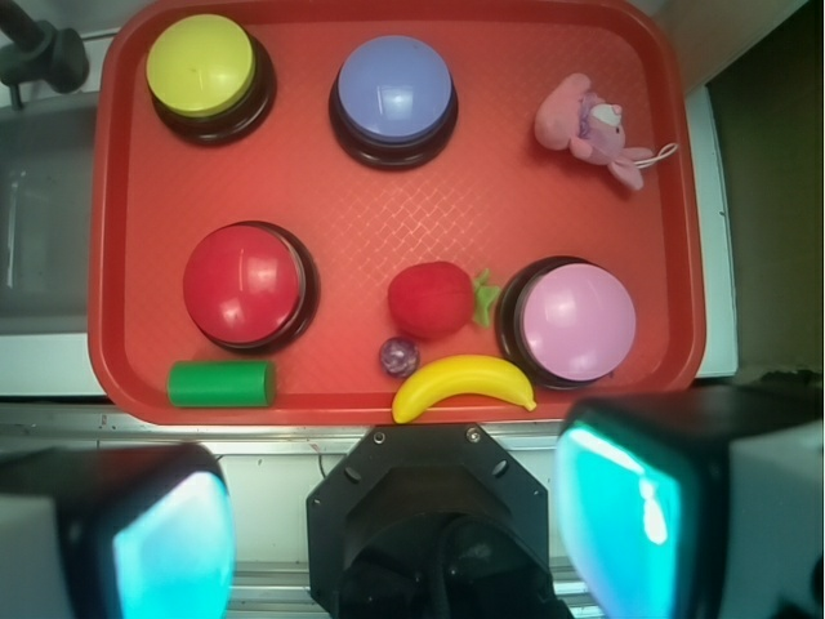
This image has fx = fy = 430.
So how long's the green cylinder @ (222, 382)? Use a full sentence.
Based on the photo, the length of the green cylinder @ (222, 382) is estimated at 6.3 centimeters.
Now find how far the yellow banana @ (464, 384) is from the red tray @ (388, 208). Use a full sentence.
From the red tray @ (388, 208) to the yellow banana @ (464, 384) it is 12.5 centimeters.
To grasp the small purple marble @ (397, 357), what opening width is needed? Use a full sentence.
Measured across, the small purple marble @ (397, 357) comes to 2.4 centimeters.
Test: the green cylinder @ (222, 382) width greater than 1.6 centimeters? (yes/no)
yes
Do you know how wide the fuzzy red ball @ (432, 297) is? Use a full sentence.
A gripper closing on the fuzzy red ball @ (432, 297) needs an opening of about 5.0 centimeters.
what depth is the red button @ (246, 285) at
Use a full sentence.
The distance from the camera to the red button @ (246, 285) is 24.1 centimeters.
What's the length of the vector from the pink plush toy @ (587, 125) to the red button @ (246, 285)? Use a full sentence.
The pink plush toy @ (587, 125) and the red button @ (246, 285) sit about 23.5 centimeters from each other.
